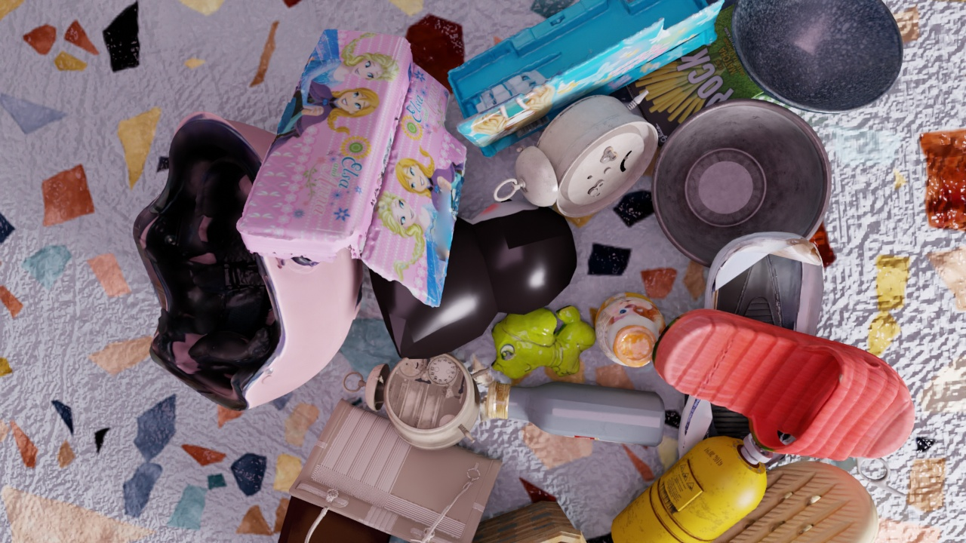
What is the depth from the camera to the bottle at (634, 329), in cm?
61.9
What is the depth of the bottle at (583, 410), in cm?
65.3
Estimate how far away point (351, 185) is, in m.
0.514
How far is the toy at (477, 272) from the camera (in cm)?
62.1
